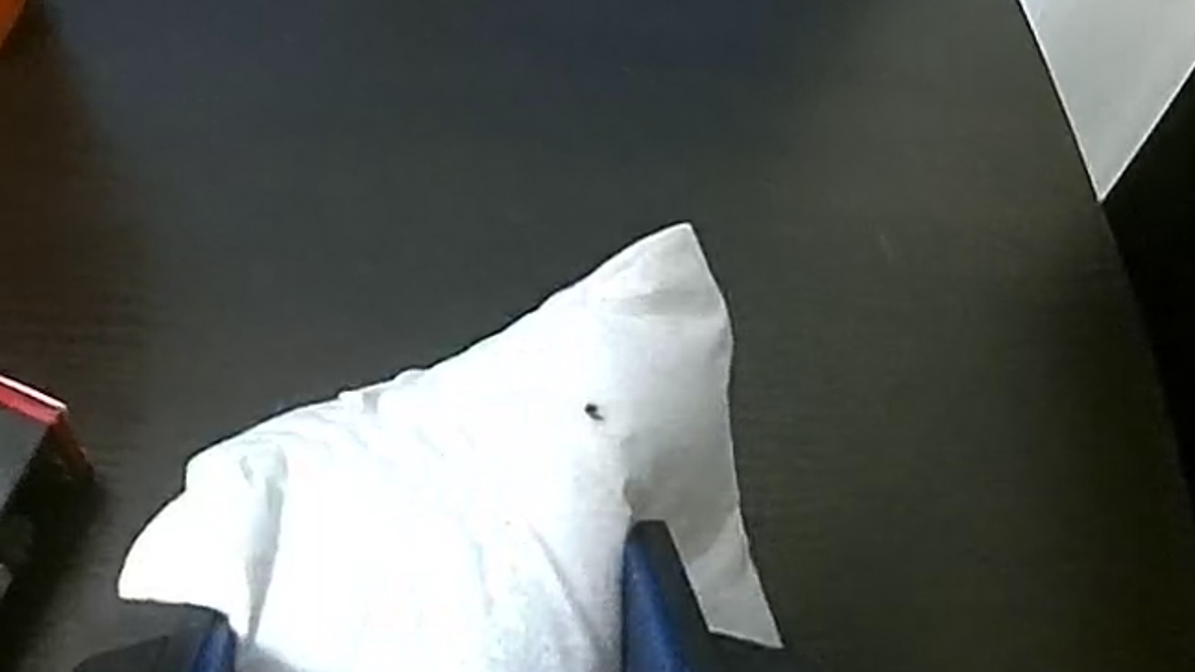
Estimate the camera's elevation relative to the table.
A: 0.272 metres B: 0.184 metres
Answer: B
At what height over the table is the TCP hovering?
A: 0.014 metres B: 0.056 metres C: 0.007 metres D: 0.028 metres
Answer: B
